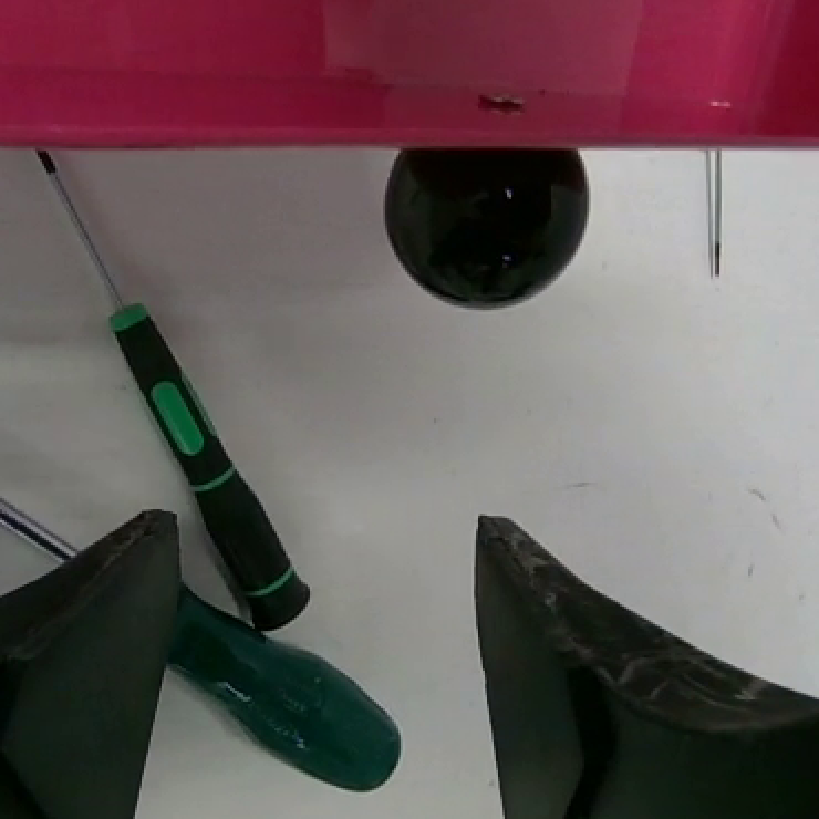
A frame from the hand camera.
1. What lateral correction lines the TCP up with the teal-handled screwdriver at (295, 696)?
Approximately 0.5 inches left.
2. Report fingertip-to-black screwdriver at (195, 459) range.
My estimate: 3.5 inches.
3. How far ahead of your fingertips is the teal-handled screwdriver at (295, 696), counting only the way the gripper faces?
Roughly 0.7 inches.
